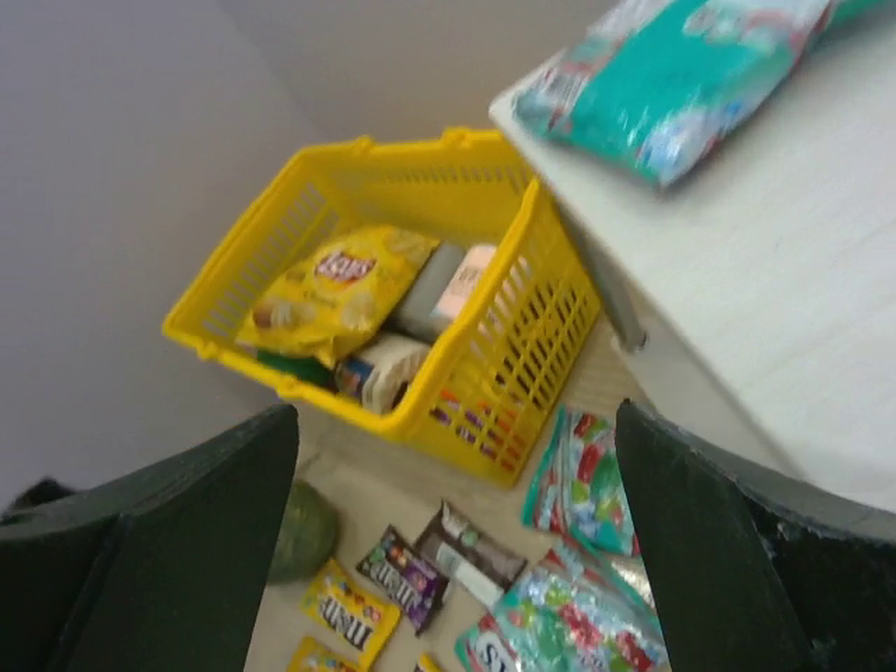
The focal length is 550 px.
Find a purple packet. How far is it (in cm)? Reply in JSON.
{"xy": [394, 566], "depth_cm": 59.3}
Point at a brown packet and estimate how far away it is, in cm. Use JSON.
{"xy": [465, 553], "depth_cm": 55.9}
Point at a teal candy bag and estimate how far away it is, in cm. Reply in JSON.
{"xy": [667, 76], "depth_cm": 23.5}
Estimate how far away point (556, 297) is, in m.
0.551
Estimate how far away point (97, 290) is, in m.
0.674
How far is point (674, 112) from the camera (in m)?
0.224
